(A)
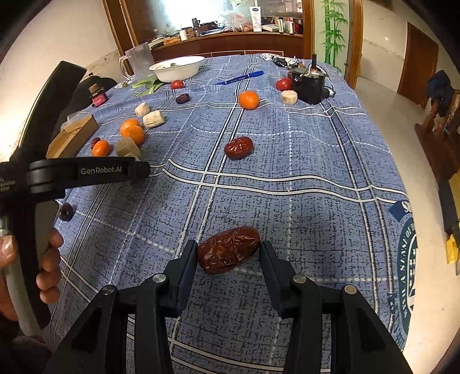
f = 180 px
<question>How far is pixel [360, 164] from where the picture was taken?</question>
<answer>14.7cm</answer>
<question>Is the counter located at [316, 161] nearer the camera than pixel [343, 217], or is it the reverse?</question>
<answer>Pixel [343, 217]</answer>
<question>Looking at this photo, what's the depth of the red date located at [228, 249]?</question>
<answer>10.7cm</answer>
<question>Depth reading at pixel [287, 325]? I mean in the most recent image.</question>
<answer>9.3cm</answer>
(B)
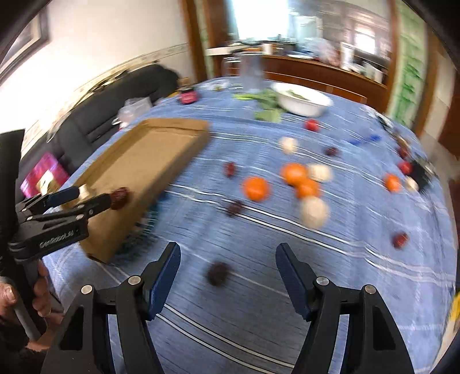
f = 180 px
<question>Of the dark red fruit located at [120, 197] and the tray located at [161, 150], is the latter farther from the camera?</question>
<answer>Yep</answer>
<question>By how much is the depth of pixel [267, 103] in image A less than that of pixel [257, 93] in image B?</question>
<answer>21.0cm</answer>
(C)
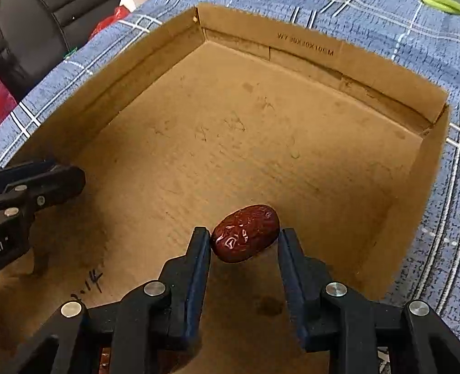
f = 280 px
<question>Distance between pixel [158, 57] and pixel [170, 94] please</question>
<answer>3.5cm</answer>
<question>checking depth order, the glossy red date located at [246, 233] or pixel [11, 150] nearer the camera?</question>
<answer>The glossy red date located at [246, 233]</answer>
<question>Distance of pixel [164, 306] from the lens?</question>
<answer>7.5cm</answer>
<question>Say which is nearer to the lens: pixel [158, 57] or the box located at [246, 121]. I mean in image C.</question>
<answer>The box located at [246, 121]</answer>
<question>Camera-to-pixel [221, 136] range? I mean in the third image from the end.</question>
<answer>21.5cm</answer>
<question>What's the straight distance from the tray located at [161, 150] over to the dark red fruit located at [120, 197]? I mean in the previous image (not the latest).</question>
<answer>14.5cm</answer>
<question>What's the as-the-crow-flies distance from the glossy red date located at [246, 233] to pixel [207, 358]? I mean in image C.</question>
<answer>6.4cm</answer>
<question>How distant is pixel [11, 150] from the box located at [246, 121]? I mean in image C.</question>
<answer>21.4cm</answer>
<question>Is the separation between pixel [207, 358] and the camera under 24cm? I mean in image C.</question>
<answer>Yep</answer>
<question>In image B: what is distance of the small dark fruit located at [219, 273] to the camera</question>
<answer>17.9cm</answer>
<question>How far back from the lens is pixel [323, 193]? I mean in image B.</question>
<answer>23.0cm</answer>
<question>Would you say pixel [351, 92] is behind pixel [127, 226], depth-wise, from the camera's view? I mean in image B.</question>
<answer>Yep</answer>
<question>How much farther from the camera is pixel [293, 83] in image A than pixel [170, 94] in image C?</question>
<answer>3.9cm</answer>
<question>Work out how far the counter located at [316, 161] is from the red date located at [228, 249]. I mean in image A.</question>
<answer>12.4cm</answer>
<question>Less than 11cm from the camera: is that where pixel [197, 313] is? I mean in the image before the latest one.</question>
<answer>Nope</answer>
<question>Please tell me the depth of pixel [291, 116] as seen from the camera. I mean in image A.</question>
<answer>21.5cm</answer>
